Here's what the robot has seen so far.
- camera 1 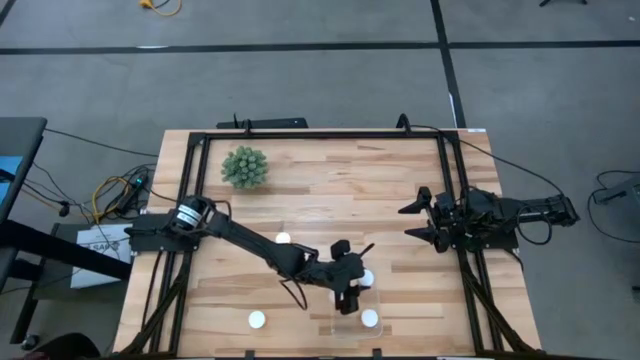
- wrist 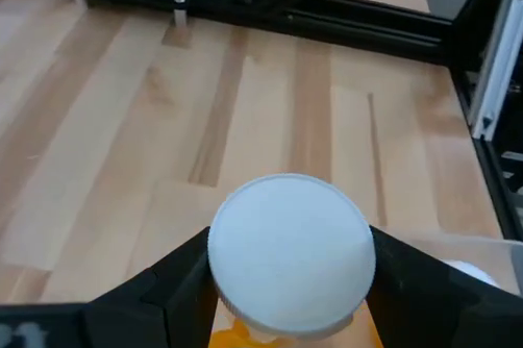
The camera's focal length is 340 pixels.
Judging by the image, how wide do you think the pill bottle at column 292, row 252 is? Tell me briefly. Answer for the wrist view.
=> It's about 4cm across.
